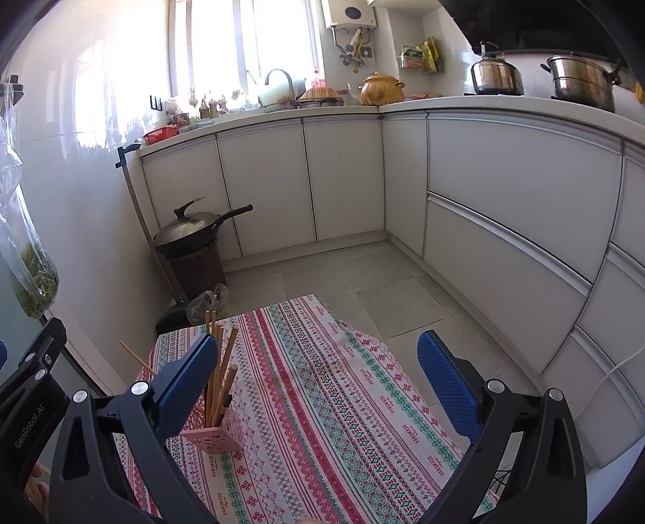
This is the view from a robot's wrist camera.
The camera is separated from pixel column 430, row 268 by 1.054 m.
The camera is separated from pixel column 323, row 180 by 1.169 m.
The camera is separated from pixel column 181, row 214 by 0.910 m.
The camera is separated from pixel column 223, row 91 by 1.284 m.
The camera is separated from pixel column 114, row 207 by 0.678 m.
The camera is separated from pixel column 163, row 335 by 0.557 m.
